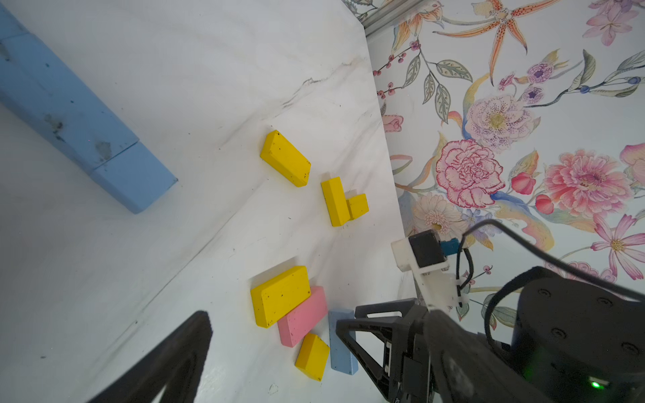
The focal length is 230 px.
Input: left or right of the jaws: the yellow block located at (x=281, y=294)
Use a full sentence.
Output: Relative to the gripper, the yellow block located at (x=281, y=294) is on the left.
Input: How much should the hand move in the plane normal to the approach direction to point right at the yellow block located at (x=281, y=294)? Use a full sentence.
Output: The sideways and vertical offset from the gripper's axis to the yellow block located at (x=281, y=294) is 3.5 cm to the left and 7.9 cm down.
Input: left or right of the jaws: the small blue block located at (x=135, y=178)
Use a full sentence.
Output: Relative to the gripper, the small blue block located at (x=135, y=178) is on the left.
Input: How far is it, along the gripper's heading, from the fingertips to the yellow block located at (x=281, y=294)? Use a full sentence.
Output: The yellow block located at (x=281, y=294) lies ahead of the gripper tips, along the gripper axis, by 8.3 cm.
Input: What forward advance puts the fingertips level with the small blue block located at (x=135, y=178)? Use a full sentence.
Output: The forward offset of the small blue block located at (x=135, y=178) from the gripper's fingertips along the gripper's pointing direction is 6.1 cm.
